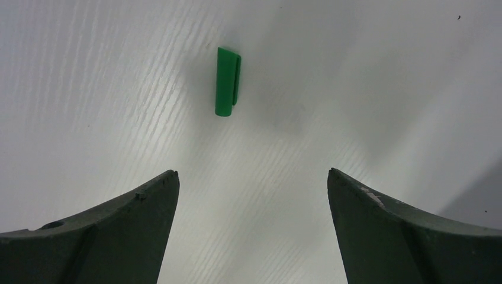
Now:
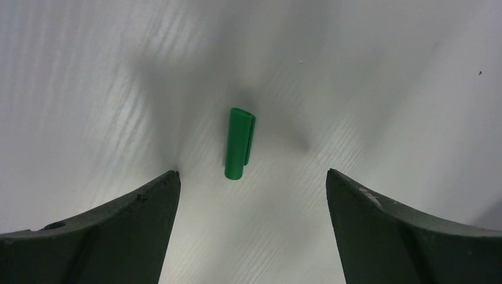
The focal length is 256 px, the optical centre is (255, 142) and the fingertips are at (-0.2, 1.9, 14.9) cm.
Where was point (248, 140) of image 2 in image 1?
[234, 79]
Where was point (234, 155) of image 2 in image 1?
[221, 91]
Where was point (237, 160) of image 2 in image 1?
[225, 97]
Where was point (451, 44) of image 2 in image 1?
out of view
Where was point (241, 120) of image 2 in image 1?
[228, 57]
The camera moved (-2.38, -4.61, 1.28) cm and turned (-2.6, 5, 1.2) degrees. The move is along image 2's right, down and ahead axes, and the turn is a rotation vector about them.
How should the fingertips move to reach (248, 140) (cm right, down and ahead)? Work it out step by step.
In image 1: (234, 79)
Lens distortion: small
Without the rotation = (234, 79) rotated by (2.6, -5, -1.2) degrees = (209, 66)
Disparity in y = 66 - 140 = -74 px
Pixels from centre = 66 - 142 = -76 px
Depth = (focal length × move down - pixels from centre × move ahead) / disparity = (256 × (-4.61) - (-76) × 1.28) / (-74) = (-1180.16 - (-97.28)) / (-74) = -1082.88 / (-74) = 14.6 cm
Right of the camera = (x - centre x) × depth / focal length = (248 - 255) × 14.6 / 256 = -0.4 cm
Down from the camera = (y - centre y) × depth / focal length = (140 - 142) × 14.6 / 256 = -0.1 cm
From the fingertips = (right, down, depth) - fingertips = (-0.4, -0.1, 14.6) - (-0.2, 1.9, 14.9) = (-0.2, -2.0, -0.3) cm
Between the fingers? maybe
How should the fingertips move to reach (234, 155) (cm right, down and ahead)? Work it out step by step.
In image 1: (221, 91)
Lens distortion: small
Without the rotation = (221, 91) rotated by (2.6, -5, -1.2) degrees = (196, 79)
Disparity in y = 79 - 155 = -76 px
Pixels from centre = 79 - 142 = -63 px
Depth = (focal length × move down - pixels from centre × move ahead) / disparity = (256 × (-4.61) - (-63) × 1.28) / (-76) = (-1180.16 - (-80.64)) / (-76) = -1099.52 / (-76) = 14.5 cm
Right of the camera = (x - centre x) × depth / focal length = (234 - 255) × 14.5 / 256 = -1.2 cm
Down from the camera = (y - centre y) × depth / focal length = (155 - 142) × 14.5 / 256 = 0.7 cm
From the fingertips = (right, down, depth) - fingertips = (-1.2, 0.7, 14.5) - (-0.2, 1.9, 14.9) = (-1.0, -1.2, -0.4) cm
Between the fingers? maybe
